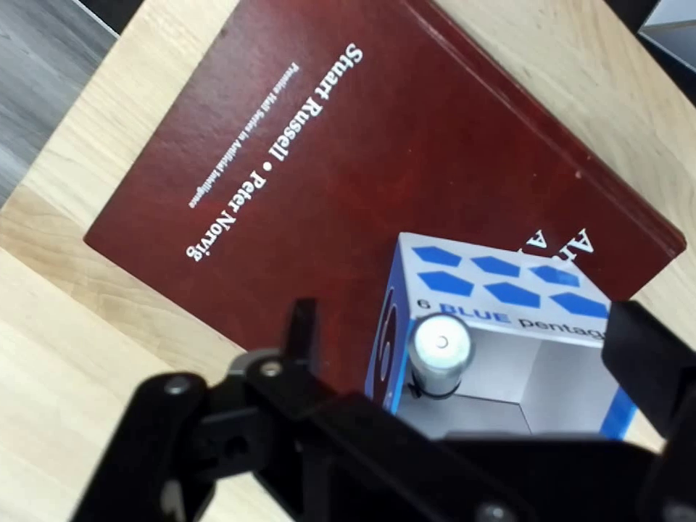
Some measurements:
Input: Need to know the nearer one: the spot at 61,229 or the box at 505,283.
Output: The box at 505,283.
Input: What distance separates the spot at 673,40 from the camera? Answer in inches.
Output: Approximately 39.6 in.
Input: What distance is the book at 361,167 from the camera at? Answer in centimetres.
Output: Approximately 25.7 cm.
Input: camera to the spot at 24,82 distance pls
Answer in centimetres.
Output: Approximately 113.8 cm.
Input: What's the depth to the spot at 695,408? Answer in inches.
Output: Approximately 3.7 in.
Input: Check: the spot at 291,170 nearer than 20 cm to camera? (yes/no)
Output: No.
